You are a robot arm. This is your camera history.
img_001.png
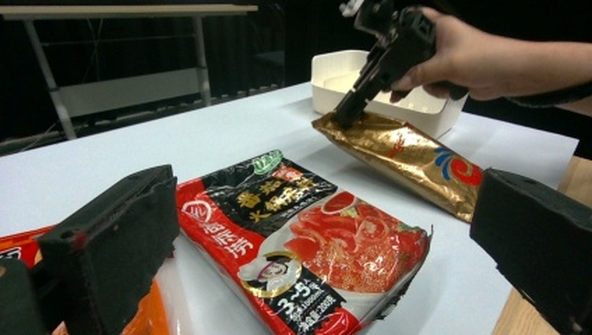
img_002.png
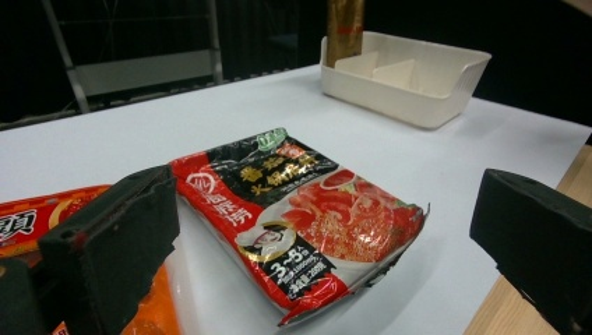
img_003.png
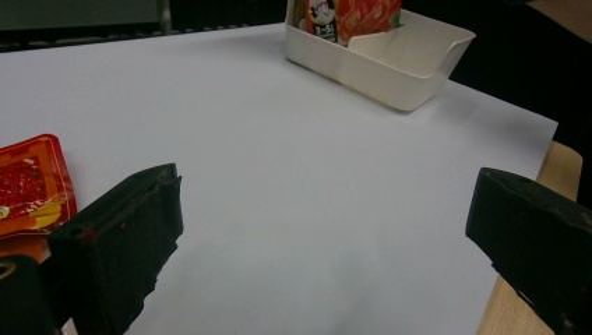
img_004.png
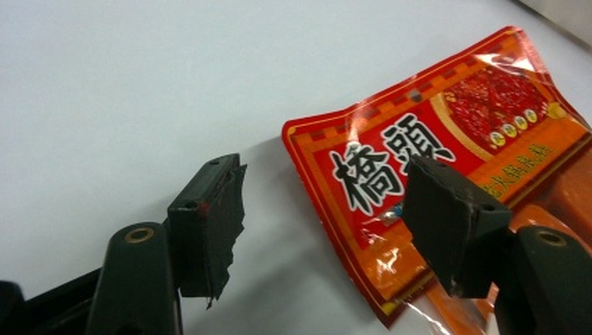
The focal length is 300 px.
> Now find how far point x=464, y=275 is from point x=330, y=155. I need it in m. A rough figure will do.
0.08 m
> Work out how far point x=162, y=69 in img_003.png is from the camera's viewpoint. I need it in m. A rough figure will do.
0.37 m
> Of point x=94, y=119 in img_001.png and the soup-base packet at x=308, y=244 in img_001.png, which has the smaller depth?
the soup-base packet at x=308, y=244 in img_001.png
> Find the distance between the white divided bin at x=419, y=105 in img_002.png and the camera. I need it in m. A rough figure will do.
0.41 m
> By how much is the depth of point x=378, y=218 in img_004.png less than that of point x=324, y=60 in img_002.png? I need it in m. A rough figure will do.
0.39 m
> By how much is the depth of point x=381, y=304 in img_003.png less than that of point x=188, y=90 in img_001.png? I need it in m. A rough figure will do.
1.68 m
